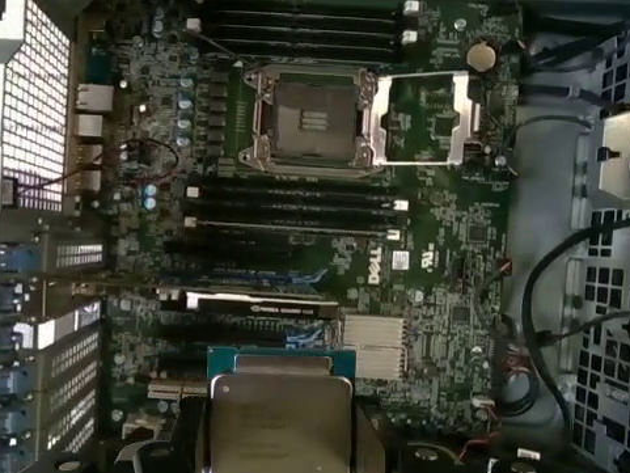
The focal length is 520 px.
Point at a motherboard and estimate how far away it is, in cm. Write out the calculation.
Position in the image: (299, 189)
Edges: (84, 210), (506, 224)
Size in the image = √((506 - 84)² + (224 - 210)²) = 422 px
True size ≈ 30.0 cm
Distance from the camera = focal length × true size / size in the image = 520 × 30.0 / 422 = 37.0 cm
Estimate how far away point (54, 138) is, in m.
0.315
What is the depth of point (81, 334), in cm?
33.0
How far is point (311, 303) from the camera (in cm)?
30.3
